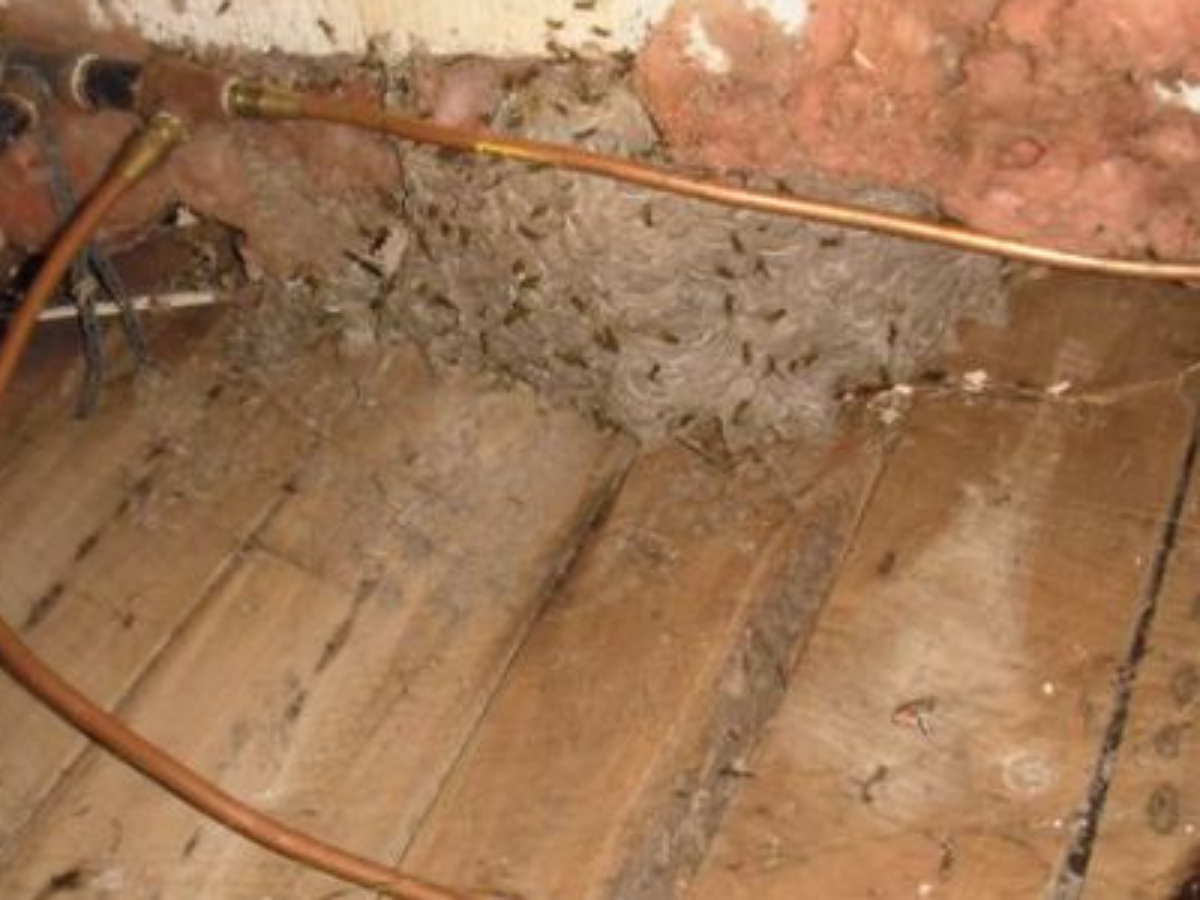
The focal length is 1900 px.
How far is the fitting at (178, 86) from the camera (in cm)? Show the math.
Edge pixels: (136, 90), (231, 112)
True size ≈ 5.6 cm
Apparent size = √((231 − 136)² + (112 − 90)²) = 98 px
Distance from the camera = focal length × true size / apparent size = 1900 × 5.6 / 98 = 108.6 cm
